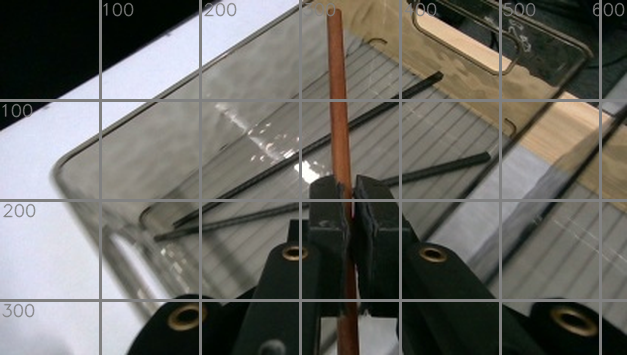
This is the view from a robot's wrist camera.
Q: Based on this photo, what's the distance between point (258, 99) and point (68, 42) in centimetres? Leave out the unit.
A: 23.7
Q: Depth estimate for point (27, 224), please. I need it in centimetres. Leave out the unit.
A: 23.2
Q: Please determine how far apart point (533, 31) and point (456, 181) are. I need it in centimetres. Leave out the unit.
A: 10.2
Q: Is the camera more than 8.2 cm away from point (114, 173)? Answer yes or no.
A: yes
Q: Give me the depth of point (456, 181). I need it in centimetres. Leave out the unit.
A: 22.6
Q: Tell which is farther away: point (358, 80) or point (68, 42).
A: point (68, 42)
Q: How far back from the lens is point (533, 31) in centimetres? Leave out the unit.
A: 19.4
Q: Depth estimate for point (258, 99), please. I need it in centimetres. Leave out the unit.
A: 24.0
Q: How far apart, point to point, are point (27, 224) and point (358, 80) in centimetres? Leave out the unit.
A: 27.5
